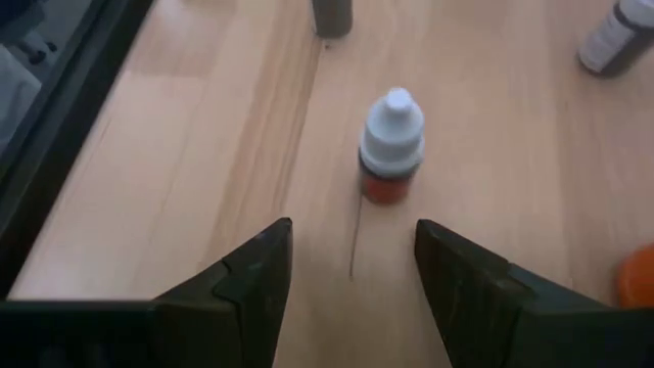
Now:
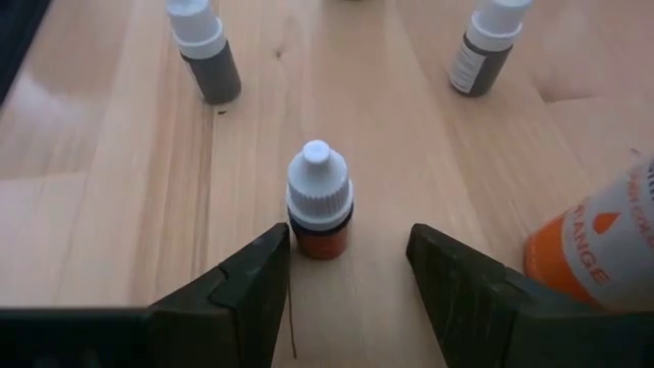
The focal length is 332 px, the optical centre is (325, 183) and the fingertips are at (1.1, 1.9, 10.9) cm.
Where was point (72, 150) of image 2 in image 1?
[198, 56]
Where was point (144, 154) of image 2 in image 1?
[255, 73]
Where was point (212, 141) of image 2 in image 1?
[315, 73]
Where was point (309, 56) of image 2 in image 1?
[426, 3]
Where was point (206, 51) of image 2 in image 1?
out of view
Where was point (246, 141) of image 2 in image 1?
[346, 79]
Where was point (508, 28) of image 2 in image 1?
out of view
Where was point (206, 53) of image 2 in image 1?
out of view
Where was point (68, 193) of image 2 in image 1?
[191, 95]
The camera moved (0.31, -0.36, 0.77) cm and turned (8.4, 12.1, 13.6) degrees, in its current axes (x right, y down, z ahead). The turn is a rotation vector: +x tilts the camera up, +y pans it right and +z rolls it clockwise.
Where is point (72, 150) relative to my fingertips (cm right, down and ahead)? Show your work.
In image 1: (198, 56)
Lens distortion: small, but the point shifts too little to triangulate reliably
Depth by eye ≈ 12.8 cm
Right of the camera = (x - centre x) * depth / focal length = (72 - 325) * 12.8 / 332 = -9.8 cm
Down from the camera = (y - centre y) * depth / focal length = (150 - 183) * 12.8 / 332 = -1.3 cm
Offset = (right, down, depth) - fingertips = (-9.8, -1.3, 12.8) - (1.1, 1.9, 10.9) = (-10.9, -3.2, 1.9) cm
Would closing now pinch that exact spot? no
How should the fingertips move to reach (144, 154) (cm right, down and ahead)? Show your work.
In image 1: (255, 73)
Lens distortion: small
Corrected for the turn = (255, 73) rotated by (-8.4, -12.1, -13.6) degrees = (162, 147)
Disparity in x = 162 - 144 = 18 px
Pixels from centre = 162 - 325 = -163 px
Depth = (focal length * move right - pixels from centre * move ahead) / disparity = (332 * 0.31 - (-163) * 0.77) / 18 = (102.92 - (-125.51)) / 18 = 228.43 / 18 = 12.7 cm
Right of the camera = (x - centre x) * depth / focal length = (144 - 325) * 12.7 / 332 = -6.9 cm
Down from the camera = (y - centre y) * depth / focal length = (154 - 183) * 12.7 / 332 = -1.1 cm
Offset = (right, down, depth) - fingertips = (-6.9, -1.1, 12.7) - (1.1, 1.9, 10.9) = (-8.0, -3.0, 1.8) cm
Would closing now pinch that exact spot? no
